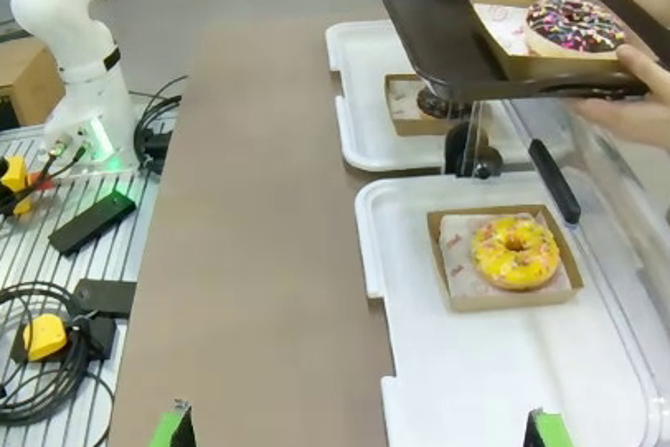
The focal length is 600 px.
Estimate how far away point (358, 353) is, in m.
0.572
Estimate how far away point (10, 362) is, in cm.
75.3
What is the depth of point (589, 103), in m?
0.467
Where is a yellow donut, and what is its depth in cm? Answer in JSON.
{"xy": [515, 249], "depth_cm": 61.7}
